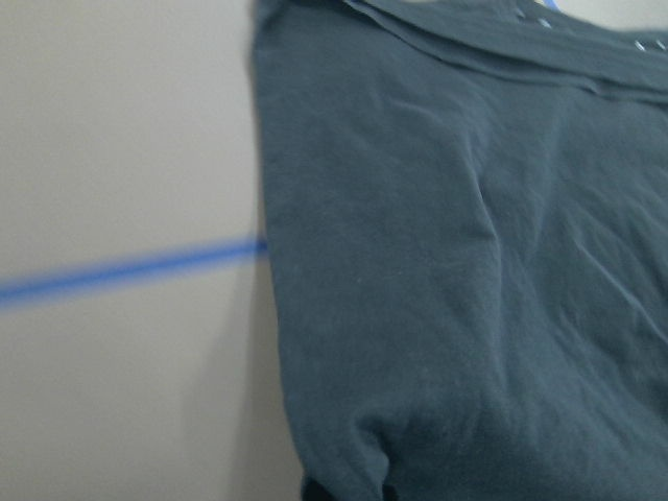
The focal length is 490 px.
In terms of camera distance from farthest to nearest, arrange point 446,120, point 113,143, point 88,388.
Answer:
point 446,120, point 113,143, point 88,388

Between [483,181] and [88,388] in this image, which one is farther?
[483,181]

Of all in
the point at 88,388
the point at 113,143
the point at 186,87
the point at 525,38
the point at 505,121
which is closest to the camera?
the point at 88,388

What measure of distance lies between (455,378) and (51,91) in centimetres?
23.2

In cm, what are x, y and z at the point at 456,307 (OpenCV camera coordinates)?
(5.8, 2.6, 22.9)

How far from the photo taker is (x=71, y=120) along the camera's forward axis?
0.23 m

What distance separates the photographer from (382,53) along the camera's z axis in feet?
0.97

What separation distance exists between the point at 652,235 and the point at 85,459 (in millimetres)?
315

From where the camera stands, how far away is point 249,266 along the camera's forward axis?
8.76 inches

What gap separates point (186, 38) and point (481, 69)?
0.18 metres

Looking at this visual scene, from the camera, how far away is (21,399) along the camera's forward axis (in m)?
0.18

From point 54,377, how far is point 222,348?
0.06 meters

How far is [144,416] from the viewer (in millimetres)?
186

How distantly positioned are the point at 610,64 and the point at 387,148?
0.21 m

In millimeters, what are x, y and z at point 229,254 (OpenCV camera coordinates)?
(-48, 0, 222)

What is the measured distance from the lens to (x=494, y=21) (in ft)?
1.10

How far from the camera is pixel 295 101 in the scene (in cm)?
26.7

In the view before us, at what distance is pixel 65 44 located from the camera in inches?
9.74

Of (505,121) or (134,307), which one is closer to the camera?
(134,307)

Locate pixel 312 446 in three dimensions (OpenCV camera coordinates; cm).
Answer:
(-0.9, 7.6, 19.2)

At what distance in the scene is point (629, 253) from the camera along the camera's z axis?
0.28m

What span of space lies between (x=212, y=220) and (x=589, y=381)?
0.651 feet

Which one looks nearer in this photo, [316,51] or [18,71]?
[18,71]
